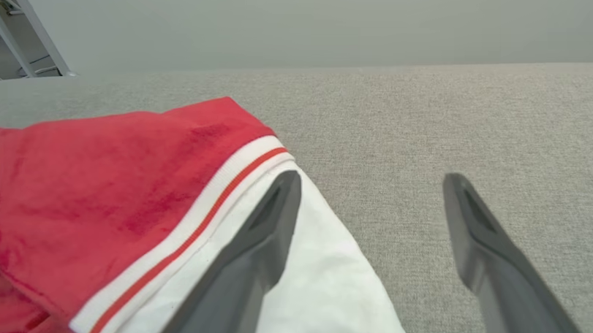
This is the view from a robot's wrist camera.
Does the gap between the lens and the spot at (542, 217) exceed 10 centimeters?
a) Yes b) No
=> a) Yes
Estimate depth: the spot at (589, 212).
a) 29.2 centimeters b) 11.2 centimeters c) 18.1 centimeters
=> c) 18.1 centimeters
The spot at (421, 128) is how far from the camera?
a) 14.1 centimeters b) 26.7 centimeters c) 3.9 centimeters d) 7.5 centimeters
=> b) 26.7 centimeters
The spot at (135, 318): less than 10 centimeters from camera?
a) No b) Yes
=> a) No
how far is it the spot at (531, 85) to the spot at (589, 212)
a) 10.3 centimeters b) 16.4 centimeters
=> b) 16.4 centimeters
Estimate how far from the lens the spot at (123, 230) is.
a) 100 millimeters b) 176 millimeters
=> b) 176 millimeters
